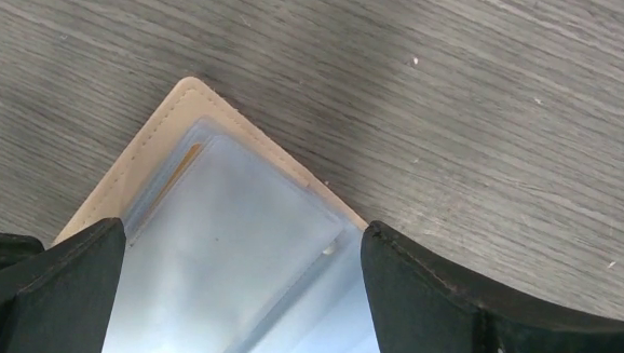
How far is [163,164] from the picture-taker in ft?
0.494

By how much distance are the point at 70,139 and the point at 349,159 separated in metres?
0.106

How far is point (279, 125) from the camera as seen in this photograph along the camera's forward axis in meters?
0.171

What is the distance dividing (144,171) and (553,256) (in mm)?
150

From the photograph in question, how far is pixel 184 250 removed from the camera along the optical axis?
0.158 metres

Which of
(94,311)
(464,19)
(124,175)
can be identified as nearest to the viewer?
(94,311)

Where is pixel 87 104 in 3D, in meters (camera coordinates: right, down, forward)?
(-0.085, -0.027, 0.167)

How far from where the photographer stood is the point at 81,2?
0.161m

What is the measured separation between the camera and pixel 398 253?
118 mm

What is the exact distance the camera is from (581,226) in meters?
0.181

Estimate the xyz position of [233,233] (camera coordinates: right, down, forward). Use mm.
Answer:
(-28, 20, 161)

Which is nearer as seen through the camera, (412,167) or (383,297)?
(383,297)

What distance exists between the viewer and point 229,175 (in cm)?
15.6

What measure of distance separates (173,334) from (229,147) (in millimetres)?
73

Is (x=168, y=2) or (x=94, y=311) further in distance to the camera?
(x=168, y=2)

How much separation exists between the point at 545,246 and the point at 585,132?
0.043m

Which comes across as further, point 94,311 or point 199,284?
point 199,284

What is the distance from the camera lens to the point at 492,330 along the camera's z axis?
2.96 inches

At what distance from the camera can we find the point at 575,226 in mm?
181

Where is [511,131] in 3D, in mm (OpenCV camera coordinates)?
(69, -16, 175)

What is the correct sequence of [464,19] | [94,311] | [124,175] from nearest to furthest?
[94,311], [124,175], [464,19]

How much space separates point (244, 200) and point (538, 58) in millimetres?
112

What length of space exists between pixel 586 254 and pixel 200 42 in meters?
0.160
